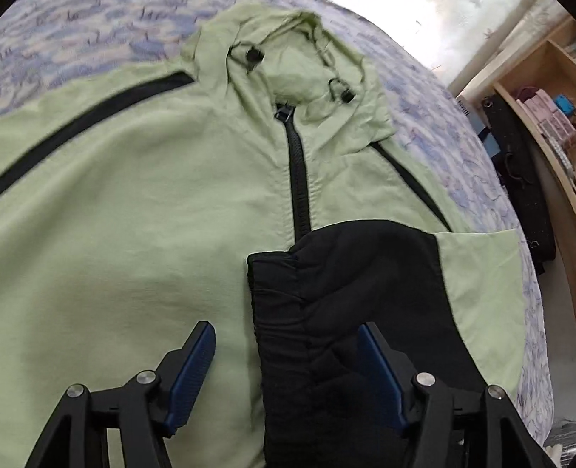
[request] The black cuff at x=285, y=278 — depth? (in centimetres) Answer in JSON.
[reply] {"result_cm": 14.0}
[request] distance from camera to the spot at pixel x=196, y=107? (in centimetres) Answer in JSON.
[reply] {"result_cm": 16.1}
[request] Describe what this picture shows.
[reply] A black gripper is held over a light green hooded jacket with black zips and a black section of fabric, spread out on a floral-patterned cloth.
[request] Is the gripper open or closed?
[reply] The gripper is open.
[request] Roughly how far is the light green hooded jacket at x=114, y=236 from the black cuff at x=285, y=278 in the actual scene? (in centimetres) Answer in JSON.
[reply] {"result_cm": 9.3}
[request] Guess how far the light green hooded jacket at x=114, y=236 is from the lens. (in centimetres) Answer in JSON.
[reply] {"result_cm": 11.1}
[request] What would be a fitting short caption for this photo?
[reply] Light green hooded jacket on patterned fabric
